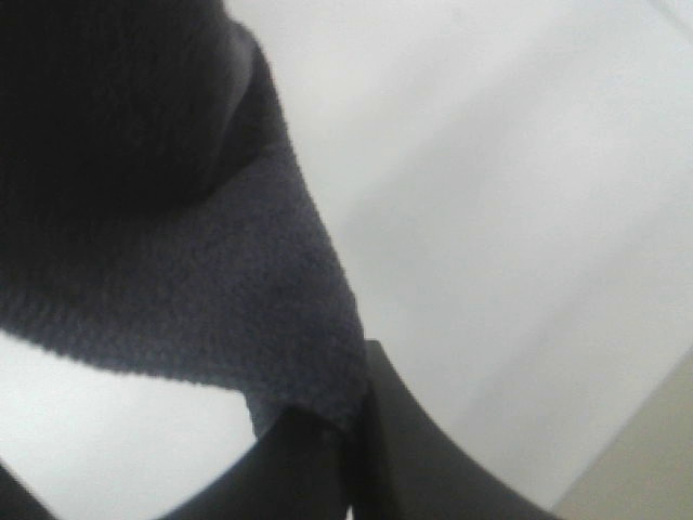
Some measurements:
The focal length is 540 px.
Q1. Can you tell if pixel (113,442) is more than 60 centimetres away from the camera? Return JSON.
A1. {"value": false}

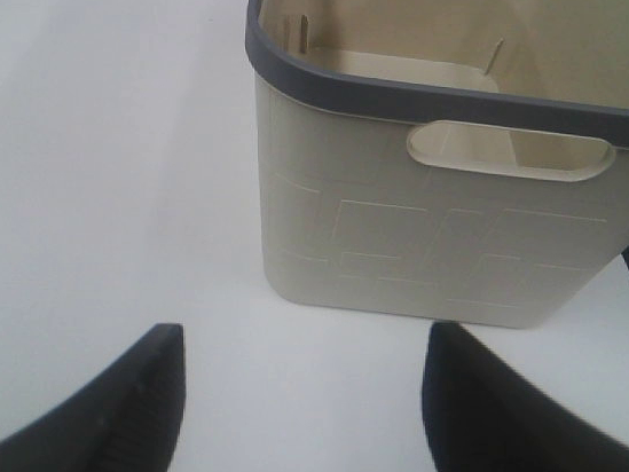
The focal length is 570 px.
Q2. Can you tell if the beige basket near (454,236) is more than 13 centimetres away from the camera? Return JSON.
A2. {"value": true}

